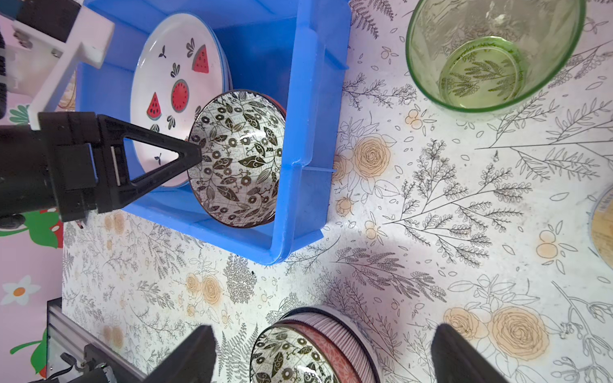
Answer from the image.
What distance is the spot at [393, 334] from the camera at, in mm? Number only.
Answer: 264
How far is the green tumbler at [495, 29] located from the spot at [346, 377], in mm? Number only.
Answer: 274
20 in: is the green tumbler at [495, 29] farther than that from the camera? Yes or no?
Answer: No
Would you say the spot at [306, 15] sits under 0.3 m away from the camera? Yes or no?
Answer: Yes
